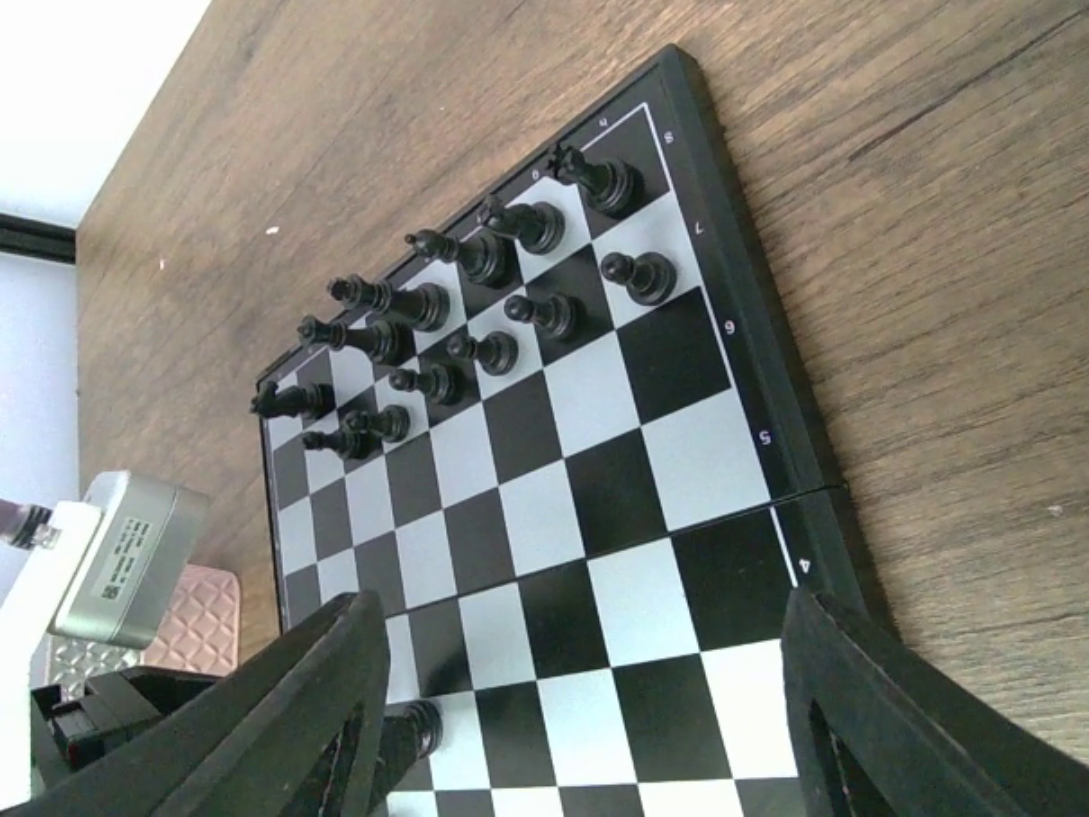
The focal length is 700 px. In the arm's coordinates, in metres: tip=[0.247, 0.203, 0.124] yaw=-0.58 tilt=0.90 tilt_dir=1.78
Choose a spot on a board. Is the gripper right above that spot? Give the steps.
Board: pixel (585, 538)
Where the gripper would land: (865, 573)
Offset right in the image ≈ -0.083 m
Offset up in the image ≈ 0.006 m
Image right, in the arm's axes = (cos(yaw), sin(yaw)) = (cos(-0.58), sin(-0.58)) = (0.836, -0.548)
Image up, in the arm's axes = (-sin(yaw), cos(yaw)) = (0.548, 0.836)
Move = offset right × image right + offset up × image up = -0.083 × (0.836, -0.548) + 0.006 × (0.548, 0.836) = (-0.066, 0.051) m
Target = tip + move = (0.247, 0.203) + (-0.066, 0.051) = (0.181, 0.254) m
Distance to move = √((-0.066)² + 0.051²) = 0.083 m
Lined up (within 0.02 m)? 0.083 ≥ 0.02, so no
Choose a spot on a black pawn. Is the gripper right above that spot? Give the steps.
Black pawn: pixel (650, 276)
Where the gripper would land: (865, 573)
Offset right in the image ≈ -0.050 m
Offset up in the image ≈ 0.081 m
Image right, in the arm's axes = (cos(yaw), sin(yaw)) = (cos(-0.58), sin(-0.58)) = (0.836, -0.548)
Image up, in the arm's axes = (-sin(yaw), cos(yaw)) = (0.548, 0.836)
Move = offset right × image right + offset up × image up = -0.050 × (0.836, -0.548) + 0.081 × (0.548, 0.836) = (0.003, 0.095) m
Target = tip + move = (0.247, 0.203) + (0.003, 0.095) = (0.250, 0.298) m
Distance to move = √(0.003² + 0.095²) = 0.095 m
Lined up (within 0.02 m)? 0.095 ≥ 0.02, so no
